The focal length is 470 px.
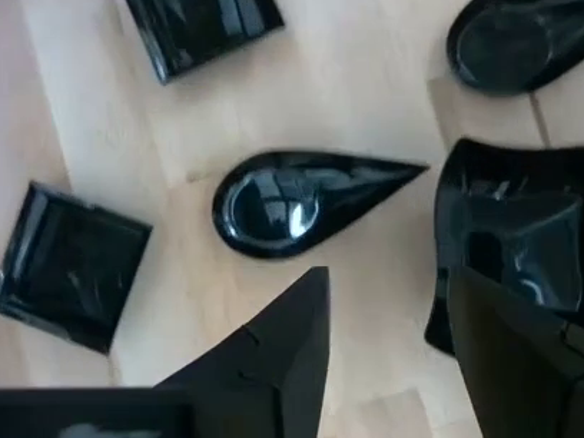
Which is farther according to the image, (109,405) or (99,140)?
(99,140)

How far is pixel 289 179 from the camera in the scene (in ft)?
0.685

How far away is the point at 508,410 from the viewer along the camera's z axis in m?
0.074

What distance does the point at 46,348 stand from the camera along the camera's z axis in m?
0.242

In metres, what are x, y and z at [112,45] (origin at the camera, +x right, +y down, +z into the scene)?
(-0.086, -0.085, 0.238)

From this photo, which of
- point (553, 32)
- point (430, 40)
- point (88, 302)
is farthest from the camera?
point (88, 302)

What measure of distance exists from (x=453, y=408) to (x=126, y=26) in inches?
9.36

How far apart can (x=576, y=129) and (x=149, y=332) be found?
0.220 meters

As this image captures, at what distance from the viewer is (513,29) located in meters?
0.191

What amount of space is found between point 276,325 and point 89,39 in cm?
21.7

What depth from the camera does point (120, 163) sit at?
0.236 metres

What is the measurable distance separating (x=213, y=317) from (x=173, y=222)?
49 millimetres

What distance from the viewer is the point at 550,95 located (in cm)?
19.9

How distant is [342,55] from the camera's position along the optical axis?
21.7 centimetres

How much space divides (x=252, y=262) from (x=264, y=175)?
4.2 cm

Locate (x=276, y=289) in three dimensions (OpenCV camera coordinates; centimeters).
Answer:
(-0.6, 3.3, 22.2)

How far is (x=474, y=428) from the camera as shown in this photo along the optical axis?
0.203m

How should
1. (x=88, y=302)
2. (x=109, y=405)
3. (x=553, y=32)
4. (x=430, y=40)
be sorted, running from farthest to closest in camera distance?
(x=88, y=302) > (x=430, y=40) > (x=553, y=32) > (x=109, y=405)

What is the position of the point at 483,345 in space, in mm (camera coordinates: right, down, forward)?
(36, 24, 83)

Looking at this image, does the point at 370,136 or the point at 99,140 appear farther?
the point at 99,140

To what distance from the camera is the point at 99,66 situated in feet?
0.784

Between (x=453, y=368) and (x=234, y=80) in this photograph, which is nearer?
(x=453, y=368)

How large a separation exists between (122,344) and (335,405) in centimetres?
10.5
